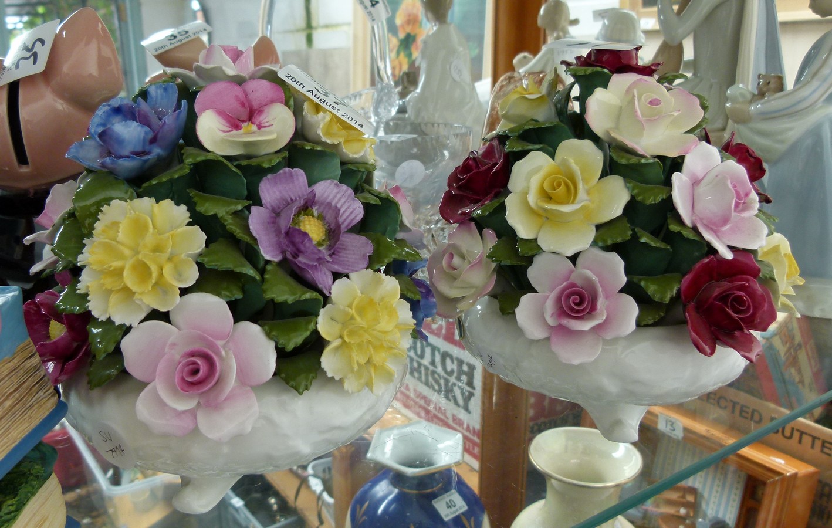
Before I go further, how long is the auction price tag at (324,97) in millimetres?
About 42 millimeters.

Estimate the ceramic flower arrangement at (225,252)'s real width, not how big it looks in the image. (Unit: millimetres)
About 144 millimeters.

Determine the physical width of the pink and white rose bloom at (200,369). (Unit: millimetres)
About 51 millimeters.

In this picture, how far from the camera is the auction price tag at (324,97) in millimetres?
About 368 millimeters.

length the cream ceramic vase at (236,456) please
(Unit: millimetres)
About 116 millimeters.

